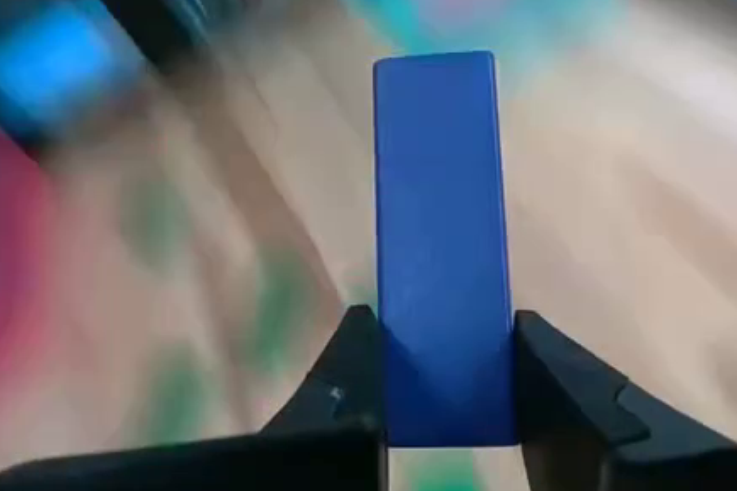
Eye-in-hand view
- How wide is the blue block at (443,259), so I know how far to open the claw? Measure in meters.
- about 0.023 m
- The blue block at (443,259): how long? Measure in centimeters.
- about 7.2 cm
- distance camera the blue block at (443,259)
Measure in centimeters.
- about 9.8 cm
